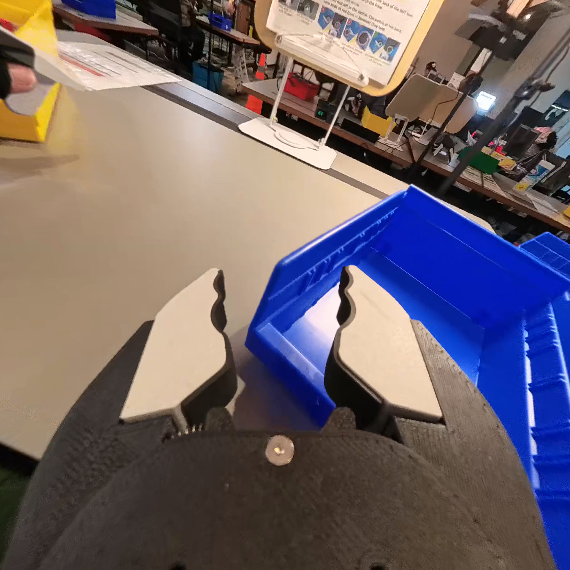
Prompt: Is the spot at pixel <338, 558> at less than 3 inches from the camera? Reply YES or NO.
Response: YES

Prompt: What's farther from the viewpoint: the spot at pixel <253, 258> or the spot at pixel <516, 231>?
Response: the spot at pixel <516, 231>

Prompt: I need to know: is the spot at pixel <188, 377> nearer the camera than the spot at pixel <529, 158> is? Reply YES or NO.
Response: YES

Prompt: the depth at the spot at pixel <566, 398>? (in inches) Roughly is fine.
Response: 7 inches

